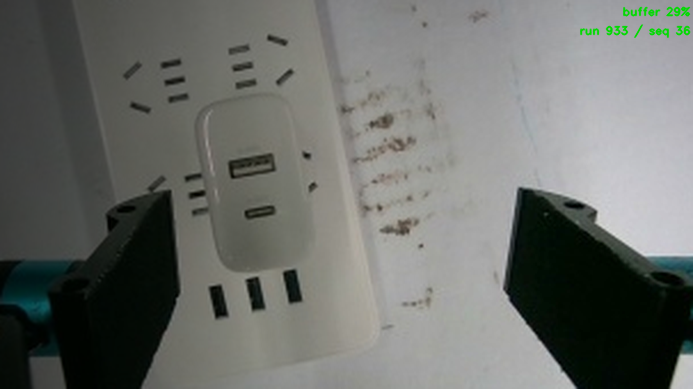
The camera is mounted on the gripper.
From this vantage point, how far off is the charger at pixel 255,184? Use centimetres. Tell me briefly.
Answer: About 18.3 centimetres.
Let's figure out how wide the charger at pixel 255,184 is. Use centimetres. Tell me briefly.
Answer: The charger at pixel 255,184: about 3.4 centimetres.
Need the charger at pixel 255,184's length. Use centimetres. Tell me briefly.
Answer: Best guess, 6.4 centimetres.
